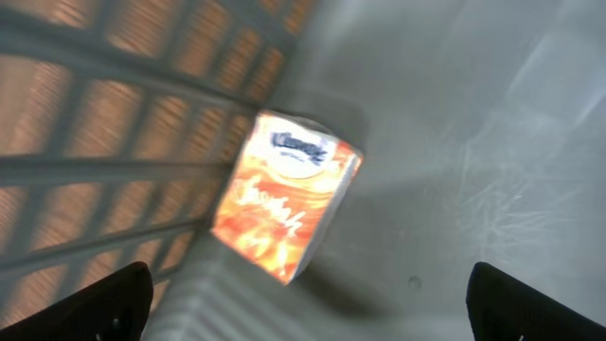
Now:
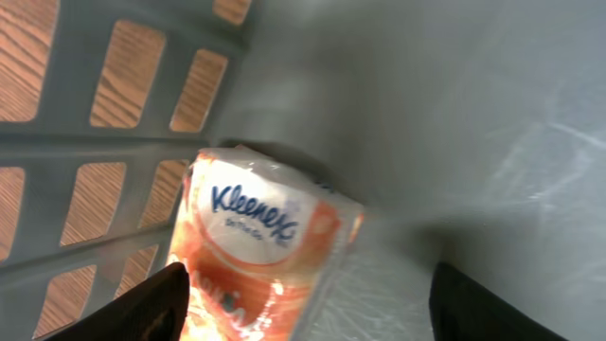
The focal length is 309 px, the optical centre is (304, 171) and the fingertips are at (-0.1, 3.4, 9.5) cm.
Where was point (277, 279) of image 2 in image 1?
[313, 186]
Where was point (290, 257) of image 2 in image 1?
[322, 172]
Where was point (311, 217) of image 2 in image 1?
[335, 148]
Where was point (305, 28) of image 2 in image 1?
[335, 45]
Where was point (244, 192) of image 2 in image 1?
[293, 136]
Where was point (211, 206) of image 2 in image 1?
[270, 144]
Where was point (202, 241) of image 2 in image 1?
[262, 166]
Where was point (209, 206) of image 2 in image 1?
[269, 144]
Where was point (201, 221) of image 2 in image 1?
[262, 153]
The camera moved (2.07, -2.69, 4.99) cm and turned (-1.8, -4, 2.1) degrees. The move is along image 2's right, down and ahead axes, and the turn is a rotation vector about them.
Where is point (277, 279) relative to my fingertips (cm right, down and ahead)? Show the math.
Same point in image 1: (313, 186)
Lens distortion: small
With the camera's turn undone = (313, 186) rotated by (1.8, 4, -2.1) degrees = (335, 176)
Parallax in y = 176 - 279 = -103 px
Pixels from centre = 176 - 171 = 5 px
Depth = (focal length · move down - pixels from centre · move ahead) / parallax = (309 · (-2.69) - 5 · 4.99) / (-103) = (-831.21 - 24.95) / (-103) = -856.16 / (-103) = 8.3 cm
Right of the camera = (x - centre x) · depth / focal length = (277 - 304) · 8.3 / 309 = -0.7 cm
Down from the camera = (y - centre y) · depth / focal length = (279 - 171) · 8.3 / 309 = 2.9 cm
Offset = (right, down, depth) - fingertips = (-0.7, 2.9, 8.3) - (-0.1, 3.4, 9.5) = (-0.6, -0.5, -1.2) cm
Between the fingers? yes
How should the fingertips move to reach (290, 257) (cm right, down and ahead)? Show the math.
Same point in image 1: (322, 172)
Lens distortion: small
With the camera's turn undone = (322, 172) rotated by (1.8, 4, -2.1) degrees = (344, 161)
Parallax in y = 161 - 257 = -96 px
Pixels from centre = 161 - 171 = -10 px
Depth = (focal length · move down - pixels from centre · move ahead) / parallax = (309 · (-2.69) - (-10) · 4.99) / (-96) = (-831.21 - (-49.9)) / (-96) = -781.31 / (-96) = 8.1 cm
Right of the camera = (x - centre x) · depth / focal length = (290 - 304) · 8.1 / 309 = -0.4 cm
Down from the camera = (y - centre y) · depth / focal length = (257 - 171) · 8.1 / 309 = 2.3 cm
Offset = (right, down, depth) - fingertips = (-0.4, 2.3, 8.1) - (-0.1, 3.4, 9.5) = (-0.3, -1.1, -1.4) cm
Between the fingers? maybe
